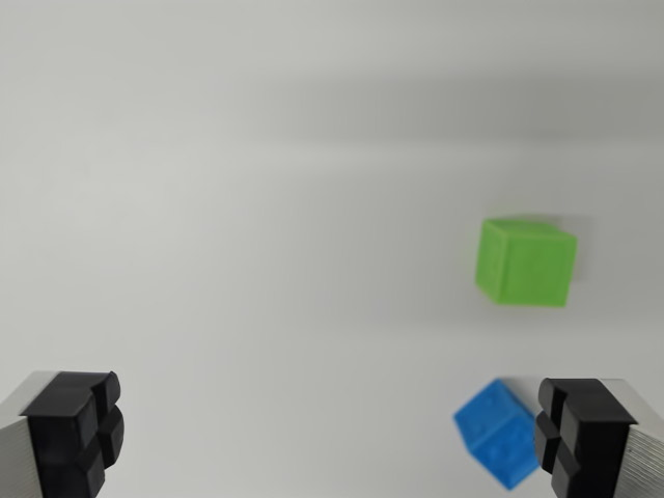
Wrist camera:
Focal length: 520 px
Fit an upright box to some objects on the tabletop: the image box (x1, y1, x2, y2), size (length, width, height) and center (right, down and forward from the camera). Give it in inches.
1. green cube: [476, 219, 577, 307], [2.4, 2.4, 1.9], [5.9, 0.3, 16.4] in
2. blue cube: [454, 380, 538, 490], [2.3, 2.2, 2.1], [5.7, 6.0, 17.6] in

